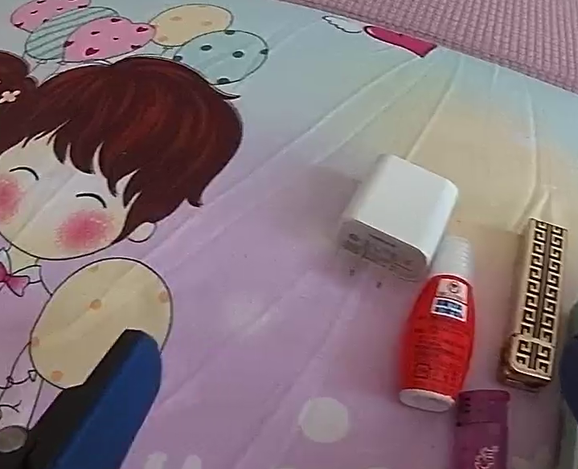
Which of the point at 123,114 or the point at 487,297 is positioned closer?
the point at 487,297

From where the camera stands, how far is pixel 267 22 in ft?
1.058

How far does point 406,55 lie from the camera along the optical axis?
0.307m

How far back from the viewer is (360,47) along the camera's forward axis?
1.009 feet

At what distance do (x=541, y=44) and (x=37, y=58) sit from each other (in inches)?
15.25

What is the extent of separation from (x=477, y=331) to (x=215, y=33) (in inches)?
9.77

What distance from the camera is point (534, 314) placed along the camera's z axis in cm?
18.5

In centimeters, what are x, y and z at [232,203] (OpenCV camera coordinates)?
(-2.6, -1.4, 22.9)

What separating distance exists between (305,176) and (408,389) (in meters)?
0.115

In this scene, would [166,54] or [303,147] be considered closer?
[303,147]

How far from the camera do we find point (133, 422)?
98mm

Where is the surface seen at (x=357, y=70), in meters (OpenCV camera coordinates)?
(0.041, -0.102, 0.292)

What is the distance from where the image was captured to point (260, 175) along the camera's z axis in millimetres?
239

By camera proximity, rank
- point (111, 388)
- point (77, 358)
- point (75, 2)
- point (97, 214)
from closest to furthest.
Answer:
point (111, 388), point (77, 358), point (97, 214), point (75, 2)

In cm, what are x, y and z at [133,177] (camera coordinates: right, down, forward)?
(-7.8, -2.7, 23.5)

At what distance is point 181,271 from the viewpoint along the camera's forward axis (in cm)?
21.0

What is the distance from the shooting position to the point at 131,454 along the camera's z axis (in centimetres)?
16.6

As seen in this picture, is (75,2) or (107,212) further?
(75,2)

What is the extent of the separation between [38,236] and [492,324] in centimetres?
21.3

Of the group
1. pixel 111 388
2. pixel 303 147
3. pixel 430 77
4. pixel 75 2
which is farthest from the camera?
pixel 75 2

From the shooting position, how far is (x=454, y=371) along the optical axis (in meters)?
0.172

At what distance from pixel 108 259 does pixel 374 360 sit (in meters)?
0.123

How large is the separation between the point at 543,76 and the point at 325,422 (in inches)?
12.18
